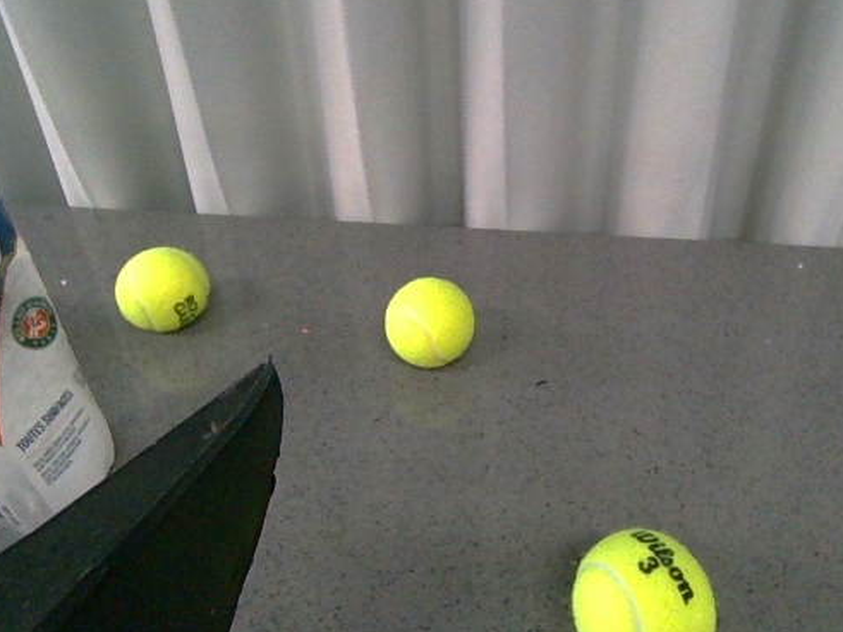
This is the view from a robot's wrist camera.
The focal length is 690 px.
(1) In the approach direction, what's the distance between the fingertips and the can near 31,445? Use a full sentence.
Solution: In the gripper's forward direction, the gap from the tips to the can near 31,445 measures 0.181 meters.
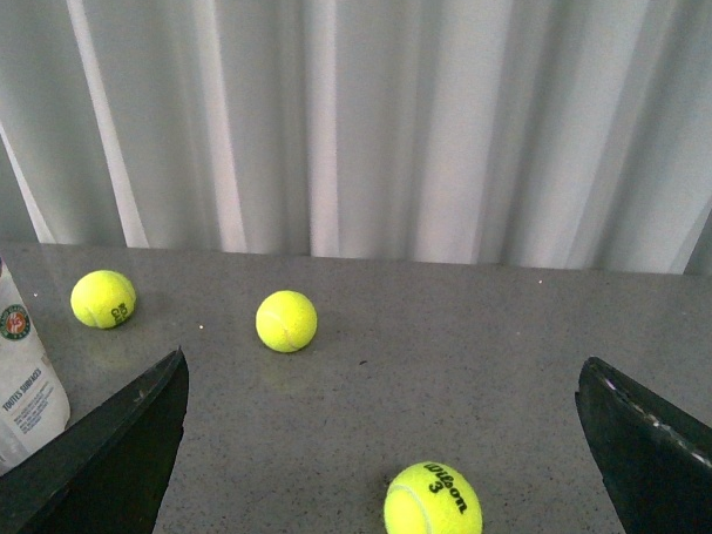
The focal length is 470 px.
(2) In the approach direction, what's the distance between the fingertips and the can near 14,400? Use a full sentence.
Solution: In the gripper's forward direction, the gap from the tips to the can near 14,400 measures 0.184 meters.
